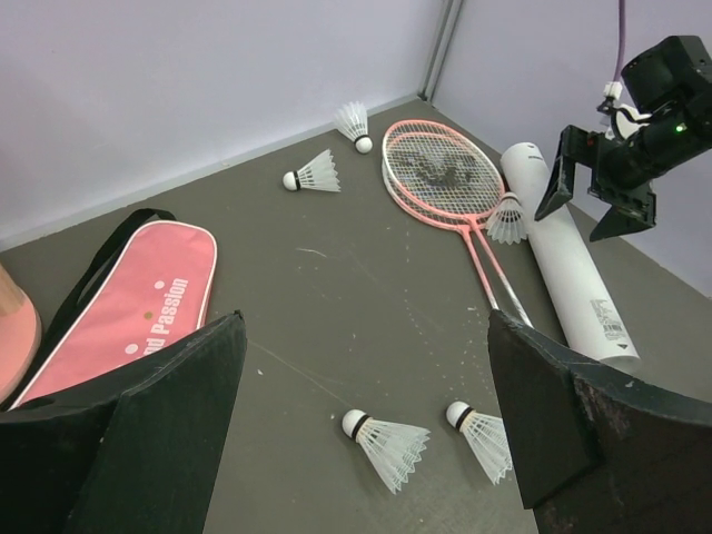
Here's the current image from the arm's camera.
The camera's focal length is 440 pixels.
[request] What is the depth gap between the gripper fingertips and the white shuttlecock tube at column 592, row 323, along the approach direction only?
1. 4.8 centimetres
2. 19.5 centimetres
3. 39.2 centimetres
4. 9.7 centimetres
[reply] 2
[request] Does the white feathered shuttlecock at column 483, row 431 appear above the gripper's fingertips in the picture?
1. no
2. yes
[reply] 1
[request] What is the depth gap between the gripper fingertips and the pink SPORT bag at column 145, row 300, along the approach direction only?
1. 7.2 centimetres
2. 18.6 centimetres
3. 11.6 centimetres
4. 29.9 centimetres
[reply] 2
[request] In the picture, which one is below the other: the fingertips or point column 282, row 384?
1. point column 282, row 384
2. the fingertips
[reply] 1
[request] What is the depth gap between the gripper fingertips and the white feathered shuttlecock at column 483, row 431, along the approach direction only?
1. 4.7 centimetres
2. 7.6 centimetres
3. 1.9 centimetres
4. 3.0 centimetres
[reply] 2
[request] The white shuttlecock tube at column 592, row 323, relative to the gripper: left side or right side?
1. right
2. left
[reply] 1
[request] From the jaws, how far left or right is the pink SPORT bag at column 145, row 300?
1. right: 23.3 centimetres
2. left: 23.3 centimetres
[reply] 2
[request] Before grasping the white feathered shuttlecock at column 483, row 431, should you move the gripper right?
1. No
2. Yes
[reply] 2
